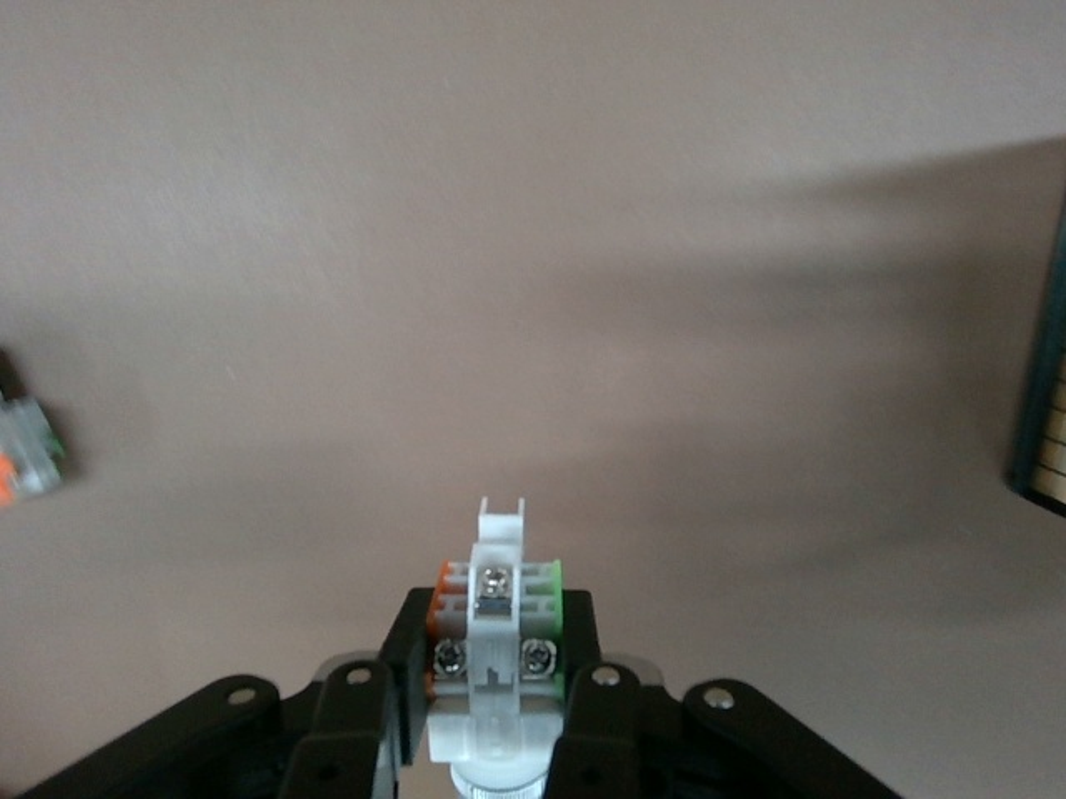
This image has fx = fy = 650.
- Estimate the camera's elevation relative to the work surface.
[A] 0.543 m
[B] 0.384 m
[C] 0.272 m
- C
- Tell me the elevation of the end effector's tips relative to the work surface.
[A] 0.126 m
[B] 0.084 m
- A
